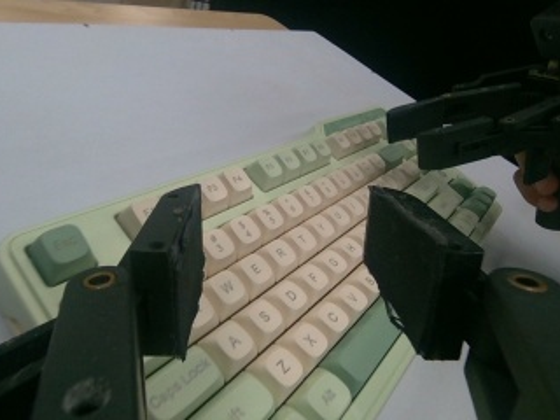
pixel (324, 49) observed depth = 58 cm
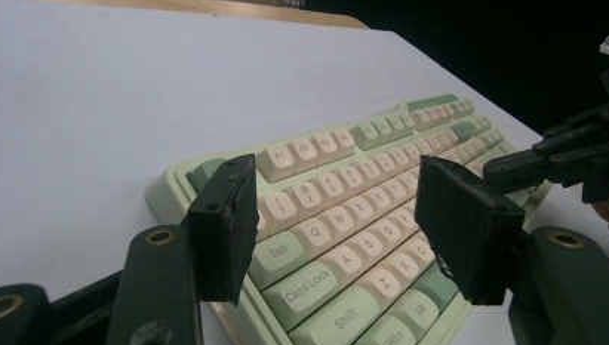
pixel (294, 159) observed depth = 18 cm
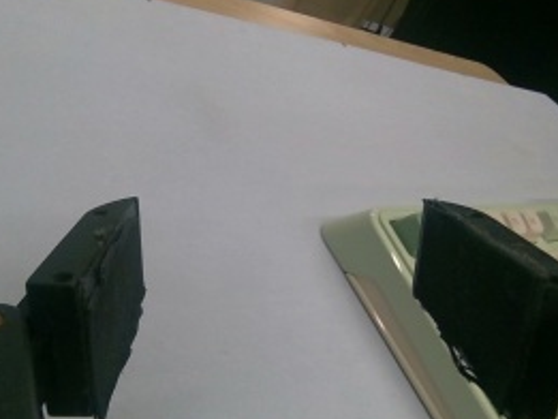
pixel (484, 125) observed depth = 48 cm
